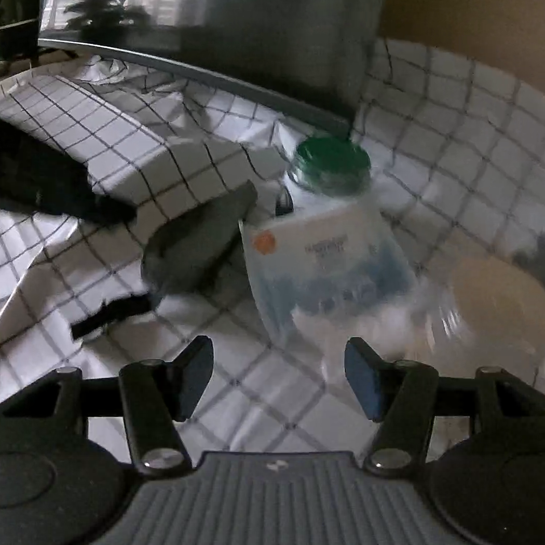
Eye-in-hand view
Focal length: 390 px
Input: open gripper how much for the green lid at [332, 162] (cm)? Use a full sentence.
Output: The green lid at [332, 162] has a width of 6.5 cm.
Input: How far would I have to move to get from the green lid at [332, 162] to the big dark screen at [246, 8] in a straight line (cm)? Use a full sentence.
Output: The 3D distance between the green lid at [332, 162] and the big dark screen at [246, 8] comes to 18.5 cm.
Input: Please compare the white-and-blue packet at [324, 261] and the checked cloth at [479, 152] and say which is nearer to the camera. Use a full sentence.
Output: Of the white-and-blue packet at [324, 261] and the checked cloth at [479, 152], nearest the camera position is the white-and-blue packet.
